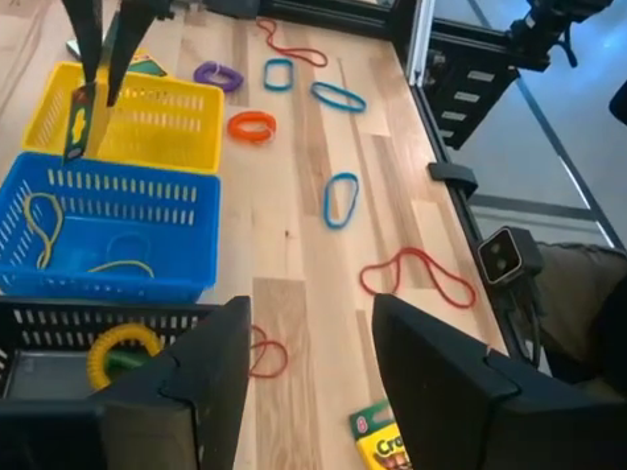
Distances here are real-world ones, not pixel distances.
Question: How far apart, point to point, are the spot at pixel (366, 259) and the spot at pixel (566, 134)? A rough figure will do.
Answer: Approximately 2469 millimeters.

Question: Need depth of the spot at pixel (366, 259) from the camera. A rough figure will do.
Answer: Approximately 414 millimeters.

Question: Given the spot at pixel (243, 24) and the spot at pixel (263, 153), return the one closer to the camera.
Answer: The spot at pixel (263, 153).

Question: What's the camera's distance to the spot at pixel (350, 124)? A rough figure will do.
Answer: Approximately 531 millimeters.

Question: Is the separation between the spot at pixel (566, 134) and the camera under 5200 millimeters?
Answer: Yes.

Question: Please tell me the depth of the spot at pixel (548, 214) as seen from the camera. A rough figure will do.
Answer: Approximately 1954 millimeters.

